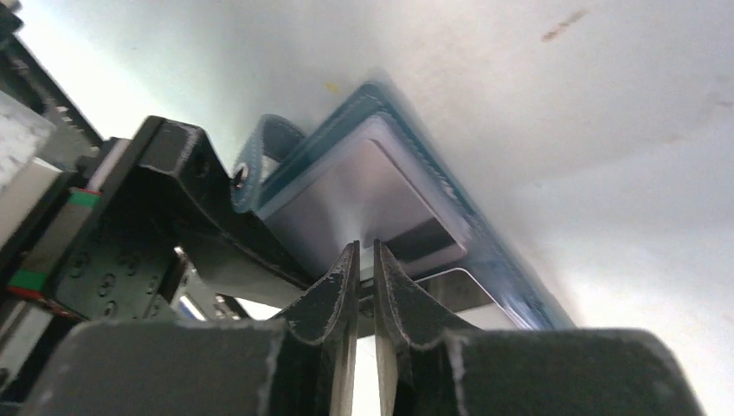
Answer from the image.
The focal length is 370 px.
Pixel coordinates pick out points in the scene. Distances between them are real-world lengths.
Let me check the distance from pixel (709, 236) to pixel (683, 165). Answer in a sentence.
The distance separating pixel (709, 236) and pixel (683, 165) is roughly 0.023 metres.
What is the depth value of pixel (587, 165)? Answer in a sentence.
The z-distance from the camera to pixel (587, 165) is 0.107 metres.
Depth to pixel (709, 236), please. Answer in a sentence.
Pixel (709, 236) has a depth from the camera of 0.101 metres.
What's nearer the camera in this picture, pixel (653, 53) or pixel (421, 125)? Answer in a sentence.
Of the two, pixel (653, 53) and pixel (421, 125), the one nearest the camera is pixel (653, 53).
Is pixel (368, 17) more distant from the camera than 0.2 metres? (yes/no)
No.
